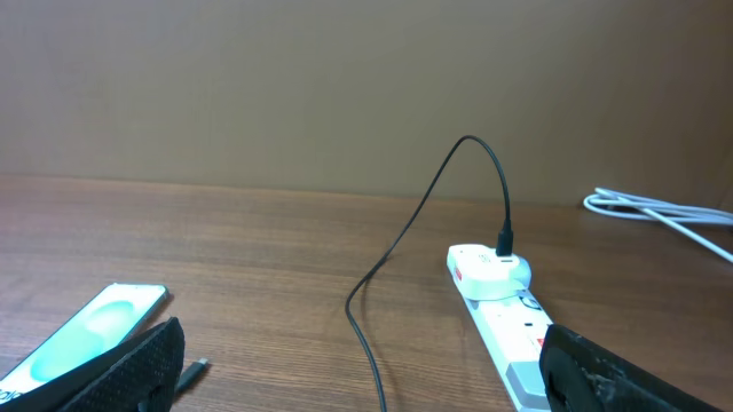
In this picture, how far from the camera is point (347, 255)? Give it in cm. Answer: ~47.2 cm
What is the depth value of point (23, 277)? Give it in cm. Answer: ~41.7 cm
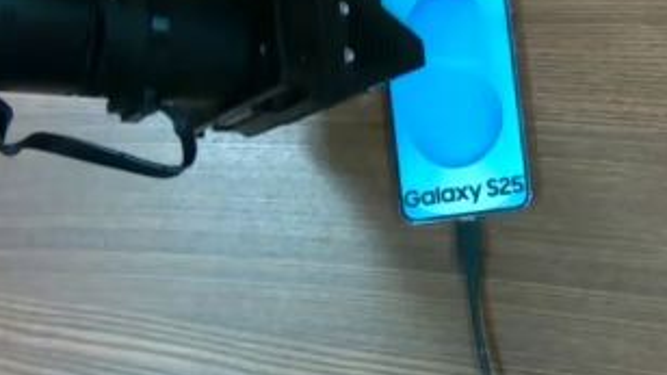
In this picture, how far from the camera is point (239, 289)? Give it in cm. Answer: ~41.2 cm
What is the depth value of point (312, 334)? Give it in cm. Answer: ~39.2 cm
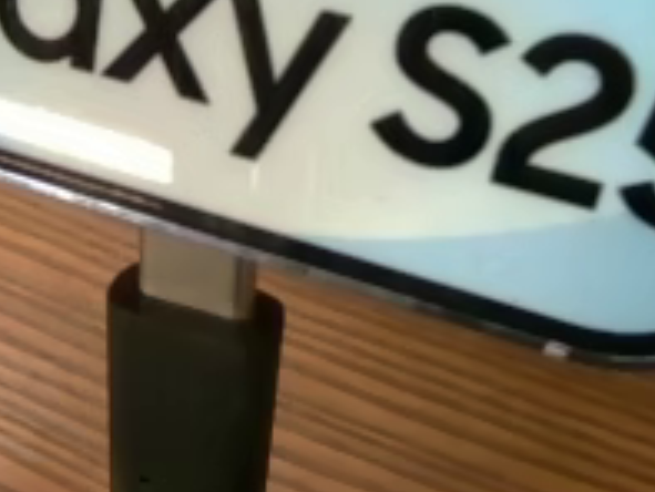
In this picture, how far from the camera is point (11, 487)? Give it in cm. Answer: ~37.0 cm
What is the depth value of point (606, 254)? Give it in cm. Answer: ~5.5 cm
